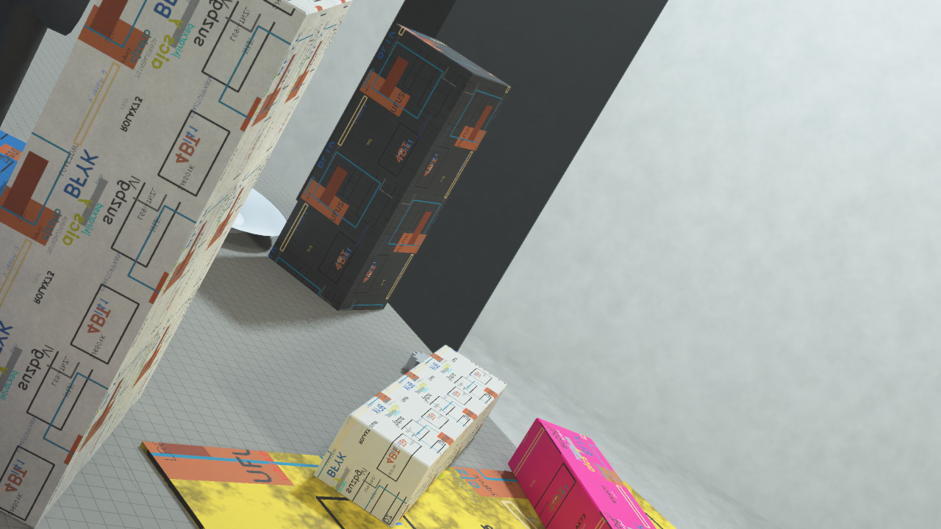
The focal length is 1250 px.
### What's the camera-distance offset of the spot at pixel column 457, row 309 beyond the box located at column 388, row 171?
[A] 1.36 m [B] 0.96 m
A

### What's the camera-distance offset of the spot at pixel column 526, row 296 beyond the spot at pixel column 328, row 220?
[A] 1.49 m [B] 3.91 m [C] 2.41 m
C

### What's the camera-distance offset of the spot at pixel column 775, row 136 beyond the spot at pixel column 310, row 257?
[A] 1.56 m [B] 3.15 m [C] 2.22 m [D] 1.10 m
C

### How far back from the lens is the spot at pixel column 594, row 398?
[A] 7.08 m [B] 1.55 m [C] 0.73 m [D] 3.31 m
D

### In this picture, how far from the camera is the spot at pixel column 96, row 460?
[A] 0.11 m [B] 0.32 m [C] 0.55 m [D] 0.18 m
C

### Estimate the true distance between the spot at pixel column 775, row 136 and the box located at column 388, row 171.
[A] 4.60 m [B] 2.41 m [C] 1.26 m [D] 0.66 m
B

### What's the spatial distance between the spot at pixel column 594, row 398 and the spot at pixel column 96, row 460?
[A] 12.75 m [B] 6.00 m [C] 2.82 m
C

